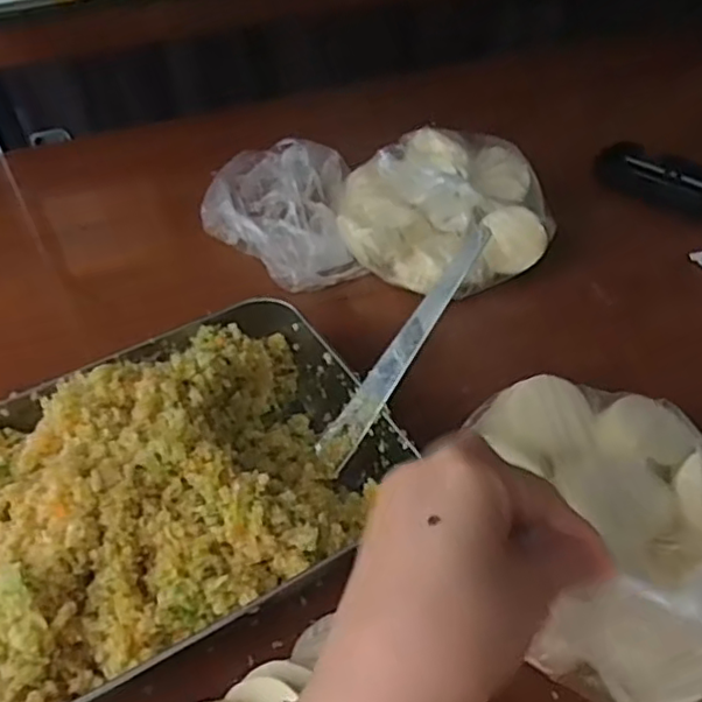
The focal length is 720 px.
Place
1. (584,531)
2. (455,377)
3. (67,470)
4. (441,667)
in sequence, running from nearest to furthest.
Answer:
1. (441,667)
2. (584,531)
3. (67,470)
4. (455,377)

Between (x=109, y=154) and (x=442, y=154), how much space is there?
0.516 metres

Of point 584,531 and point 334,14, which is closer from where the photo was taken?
point 584,531

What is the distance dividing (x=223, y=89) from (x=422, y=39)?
28.9 centimetres

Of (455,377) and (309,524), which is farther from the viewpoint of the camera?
(455,377)

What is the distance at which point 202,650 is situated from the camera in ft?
1.179

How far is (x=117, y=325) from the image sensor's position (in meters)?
0.610

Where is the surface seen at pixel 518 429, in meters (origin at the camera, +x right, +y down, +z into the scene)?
(0.090, 0.042, 0.386)

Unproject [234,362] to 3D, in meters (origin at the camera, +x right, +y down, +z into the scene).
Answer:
(-0.068, 0.007, 0.422)

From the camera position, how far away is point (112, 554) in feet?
1.110

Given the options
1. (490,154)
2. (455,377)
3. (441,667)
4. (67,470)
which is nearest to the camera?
(441,667)

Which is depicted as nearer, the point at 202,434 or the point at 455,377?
the point at 202,434

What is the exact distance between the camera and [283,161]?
61.9cm

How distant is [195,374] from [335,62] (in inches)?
28.42

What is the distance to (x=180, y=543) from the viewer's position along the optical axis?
13.52 inches

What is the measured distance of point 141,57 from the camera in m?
0.881

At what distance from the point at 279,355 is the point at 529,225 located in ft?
0.691

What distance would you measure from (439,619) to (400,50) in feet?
3.065

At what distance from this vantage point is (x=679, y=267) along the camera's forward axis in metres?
0.549

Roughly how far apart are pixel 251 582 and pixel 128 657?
0.062 meters

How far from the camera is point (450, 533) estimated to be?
237mm

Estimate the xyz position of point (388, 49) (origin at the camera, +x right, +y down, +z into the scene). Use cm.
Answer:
(5.3, -42.2, 100.5)

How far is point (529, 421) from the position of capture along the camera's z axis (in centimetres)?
38.7
